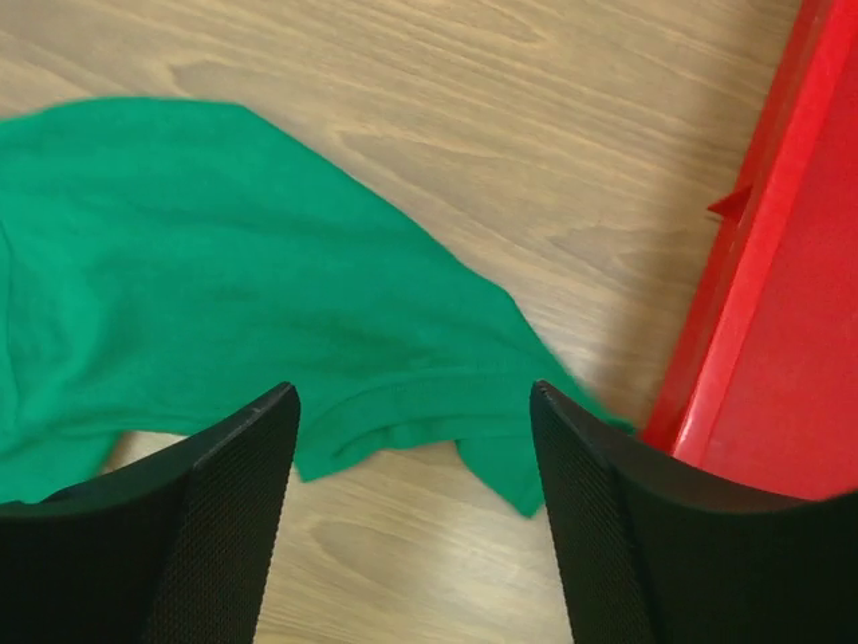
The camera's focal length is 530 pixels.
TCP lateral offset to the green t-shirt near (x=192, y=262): 13 centimetres left.
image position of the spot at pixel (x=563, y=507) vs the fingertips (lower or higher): Lower.
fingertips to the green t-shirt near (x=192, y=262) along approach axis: 14 centimetres.
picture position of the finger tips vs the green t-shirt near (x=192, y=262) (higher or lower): Lower.
